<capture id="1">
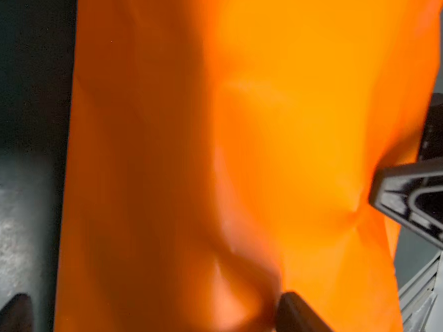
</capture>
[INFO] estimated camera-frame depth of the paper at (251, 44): 7.6 cm
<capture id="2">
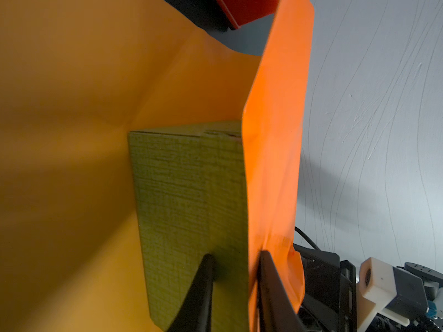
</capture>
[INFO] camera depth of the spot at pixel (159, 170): 9.0 cm
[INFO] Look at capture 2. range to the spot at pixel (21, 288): 7.3 cm
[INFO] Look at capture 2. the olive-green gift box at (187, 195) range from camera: 8.5 cm
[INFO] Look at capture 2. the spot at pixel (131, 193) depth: 10.3 cm
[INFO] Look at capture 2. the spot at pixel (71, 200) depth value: 8.0 cm
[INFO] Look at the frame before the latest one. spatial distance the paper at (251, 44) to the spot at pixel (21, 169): 8.8 cm
